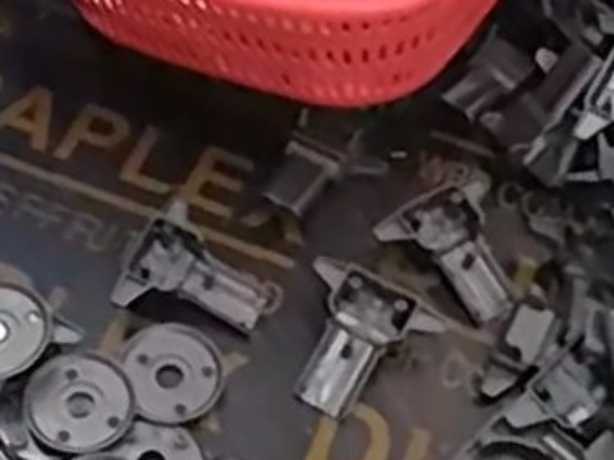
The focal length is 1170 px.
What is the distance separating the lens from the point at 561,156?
53.9cm

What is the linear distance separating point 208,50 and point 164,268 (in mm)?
97

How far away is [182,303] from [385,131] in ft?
0.448

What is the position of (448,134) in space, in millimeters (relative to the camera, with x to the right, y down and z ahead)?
(66, -45, 563)

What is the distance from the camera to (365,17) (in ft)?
1.465

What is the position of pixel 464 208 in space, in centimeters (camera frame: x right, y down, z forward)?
(6.8, -1.0, 52.2)

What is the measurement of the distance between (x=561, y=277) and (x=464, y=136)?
9.2cm

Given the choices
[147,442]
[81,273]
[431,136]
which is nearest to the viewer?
[147,442]

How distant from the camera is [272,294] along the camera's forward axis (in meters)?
0.500

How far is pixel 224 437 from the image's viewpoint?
1.516ft

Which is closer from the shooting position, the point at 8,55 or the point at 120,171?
the point at 120,171

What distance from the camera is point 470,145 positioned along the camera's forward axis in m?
0.565

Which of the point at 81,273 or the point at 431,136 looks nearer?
the point at 81,273

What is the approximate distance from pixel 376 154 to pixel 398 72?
0.063m

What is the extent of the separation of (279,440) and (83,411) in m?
0.078

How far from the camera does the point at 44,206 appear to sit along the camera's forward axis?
1.683 feet

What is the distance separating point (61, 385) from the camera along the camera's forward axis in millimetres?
458

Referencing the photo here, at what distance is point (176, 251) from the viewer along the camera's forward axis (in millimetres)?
499

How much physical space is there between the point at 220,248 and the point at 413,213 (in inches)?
3.31

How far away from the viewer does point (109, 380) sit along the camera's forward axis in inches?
18.21

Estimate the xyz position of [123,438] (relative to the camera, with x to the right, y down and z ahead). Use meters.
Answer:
(-0.071, 0.081, 0.449)

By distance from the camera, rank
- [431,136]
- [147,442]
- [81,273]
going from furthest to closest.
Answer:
1. [431,136]
2. [81,273]
3. [147,442]
